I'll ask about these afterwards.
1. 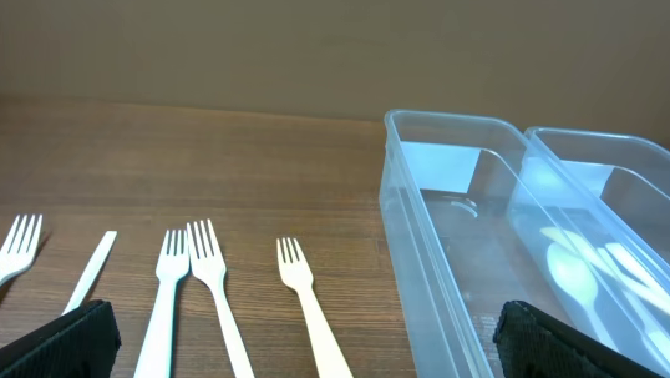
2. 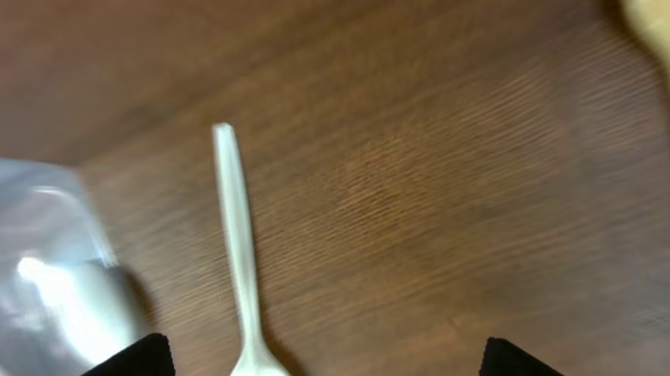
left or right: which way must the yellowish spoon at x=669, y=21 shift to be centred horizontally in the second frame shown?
left
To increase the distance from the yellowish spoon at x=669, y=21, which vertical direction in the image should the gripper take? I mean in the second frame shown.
down
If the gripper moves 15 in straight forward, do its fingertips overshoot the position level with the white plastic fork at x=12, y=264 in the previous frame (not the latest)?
yes
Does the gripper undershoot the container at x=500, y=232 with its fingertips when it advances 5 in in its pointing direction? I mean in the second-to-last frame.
yes
